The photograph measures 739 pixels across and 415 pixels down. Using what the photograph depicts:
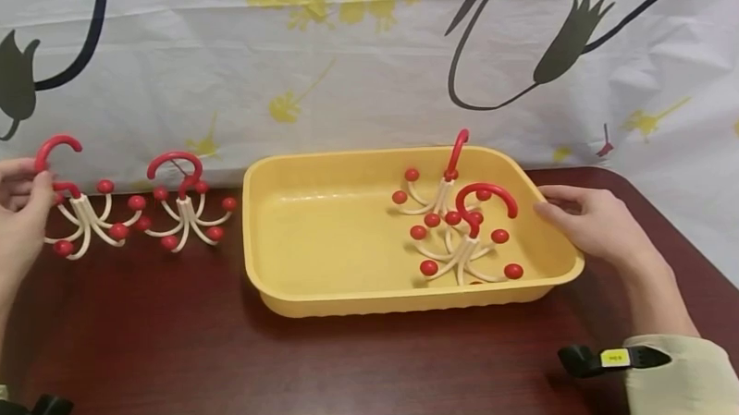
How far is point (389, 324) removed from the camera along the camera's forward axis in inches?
19.17

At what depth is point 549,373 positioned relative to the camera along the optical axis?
47.2 cm

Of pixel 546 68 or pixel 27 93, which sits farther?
pixel 546 68

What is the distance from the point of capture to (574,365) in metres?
0.424

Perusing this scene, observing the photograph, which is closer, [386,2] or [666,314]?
[666,314]

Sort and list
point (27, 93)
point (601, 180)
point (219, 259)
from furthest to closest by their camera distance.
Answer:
point (601, 180)
point (219, 259)
point (27, 93)

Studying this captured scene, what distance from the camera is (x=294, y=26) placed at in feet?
1.472

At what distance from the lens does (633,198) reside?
2.288ft

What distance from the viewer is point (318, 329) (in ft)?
1.539

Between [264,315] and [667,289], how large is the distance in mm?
373

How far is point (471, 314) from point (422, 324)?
5.9 cm

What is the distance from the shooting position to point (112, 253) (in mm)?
494

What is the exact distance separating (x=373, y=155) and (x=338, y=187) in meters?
0.067

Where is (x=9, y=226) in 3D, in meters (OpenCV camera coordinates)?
(-0.291, 0.017, 0.316)

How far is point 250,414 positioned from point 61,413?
158 millimetres

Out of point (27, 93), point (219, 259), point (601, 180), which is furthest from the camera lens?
point (601, 180)

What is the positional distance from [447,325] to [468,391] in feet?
0.255

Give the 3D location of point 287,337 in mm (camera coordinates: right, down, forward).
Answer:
(-86, 154, 456)

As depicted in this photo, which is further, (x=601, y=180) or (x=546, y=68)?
(x=601, y=180)

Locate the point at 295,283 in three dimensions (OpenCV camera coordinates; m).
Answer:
(-0.085, 0.097, 0.500)

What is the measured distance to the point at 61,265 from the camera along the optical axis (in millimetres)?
470

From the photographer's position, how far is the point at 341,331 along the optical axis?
18.60 inches

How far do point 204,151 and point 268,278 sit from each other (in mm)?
199
